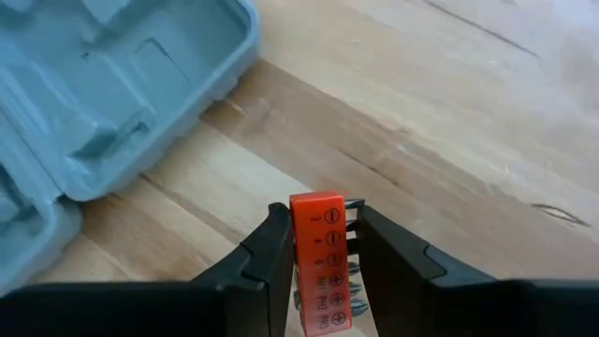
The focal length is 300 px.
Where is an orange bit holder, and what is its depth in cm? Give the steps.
Pixel: (316, 207)
Edges: (297, 266), (347, 261)
Size in the image = √((347 − 297)² + (266 − 261)²) = 50 px
True size ≈ 1.6 cm
Depth = focal length × true size ÷ size in the image = 300 × 1.6 ÷ 50 = 9.6 cm
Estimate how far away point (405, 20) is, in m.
0.148
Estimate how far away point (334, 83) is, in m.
0.151
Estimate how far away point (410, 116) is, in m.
0.144
